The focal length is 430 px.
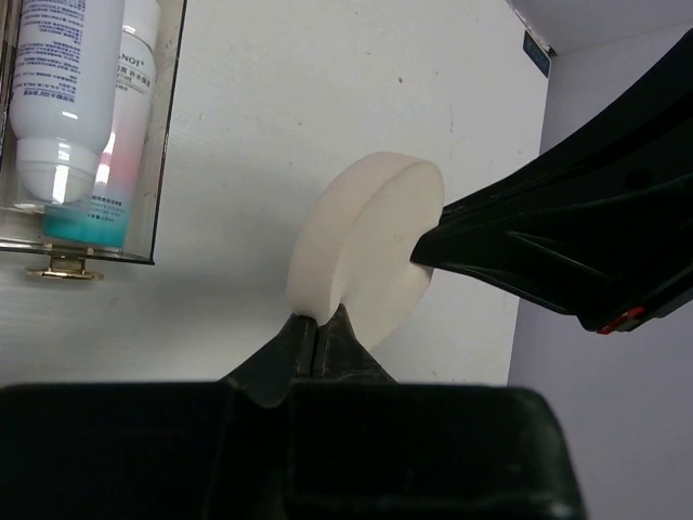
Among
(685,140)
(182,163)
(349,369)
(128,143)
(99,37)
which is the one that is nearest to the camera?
(349,369)

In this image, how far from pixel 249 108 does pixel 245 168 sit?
5.0 cm

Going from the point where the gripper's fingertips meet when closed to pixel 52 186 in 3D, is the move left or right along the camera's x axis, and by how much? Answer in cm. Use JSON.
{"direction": "left", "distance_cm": 13.1}

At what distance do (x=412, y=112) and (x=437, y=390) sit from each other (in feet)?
1.663

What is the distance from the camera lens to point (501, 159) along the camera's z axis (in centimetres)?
65.6

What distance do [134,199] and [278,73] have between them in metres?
0.182

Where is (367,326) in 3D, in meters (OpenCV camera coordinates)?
(0.011, 0.023, 0.160)

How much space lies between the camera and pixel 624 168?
143mm

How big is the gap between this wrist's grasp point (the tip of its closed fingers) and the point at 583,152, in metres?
0.111

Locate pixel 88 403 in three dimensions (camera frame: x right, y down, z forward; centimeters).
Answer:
(-2.0, 1.1, 3.3)

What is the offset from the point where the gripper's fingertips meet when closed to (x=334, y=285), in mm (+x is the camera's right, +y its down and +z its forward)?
(4, -11, -27)

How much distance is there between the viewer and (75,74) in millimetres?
200

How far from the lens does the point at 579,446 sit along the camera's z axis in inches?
27.30

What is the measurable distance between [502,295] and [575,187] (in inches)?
22.81

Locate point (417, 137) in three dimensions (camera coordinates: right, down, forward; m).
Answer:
(0.095, -0.152, 0.508)

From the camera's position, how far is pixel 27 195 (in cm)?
20.0

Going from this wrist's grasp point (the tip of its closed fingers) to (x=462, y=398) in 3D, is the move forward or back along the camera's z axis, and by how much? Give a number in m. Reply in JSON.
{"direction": "back", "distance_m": 0.116}

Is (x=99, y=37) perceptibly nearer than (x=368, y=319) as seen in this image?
No

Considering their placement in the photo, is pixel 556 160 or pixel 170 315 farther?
pixel 170 315

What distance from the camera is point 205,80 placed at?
0.327m

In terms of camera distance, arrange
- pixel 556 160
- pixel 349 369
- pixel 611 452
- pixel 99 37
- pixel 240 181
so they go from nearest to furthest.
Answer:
pixel 349 369
pixel 556 160
pixel 99 37
pixel 240 181
pixel 611 452

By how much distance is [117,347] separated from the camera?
300 millimetres

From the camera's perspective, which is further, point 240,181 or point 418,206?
point 240,181

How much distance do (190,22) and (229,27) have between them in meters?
0.033

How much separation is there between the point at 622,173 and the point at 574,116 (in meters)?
0.744

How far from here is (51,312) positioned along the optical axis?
0.889 feet

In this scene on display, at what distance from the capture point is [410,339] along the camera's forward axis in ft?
1.740
